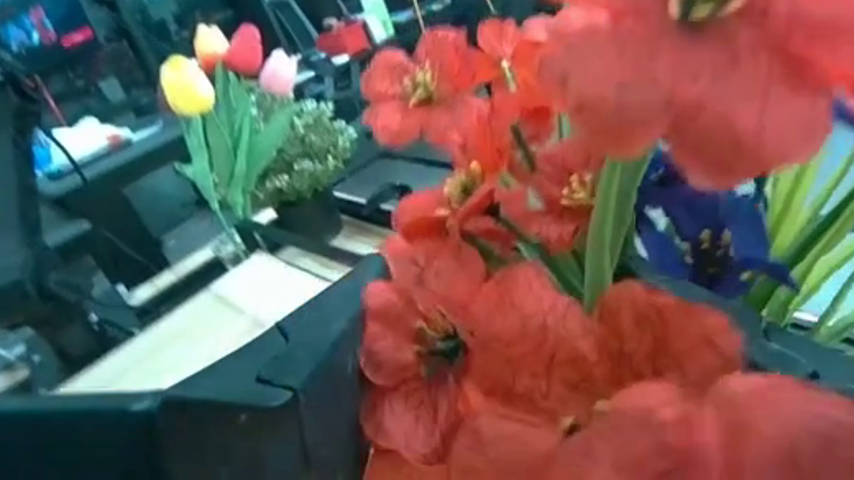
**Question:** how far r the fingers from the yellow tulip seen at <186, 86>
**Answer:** approx. 36.9 cm

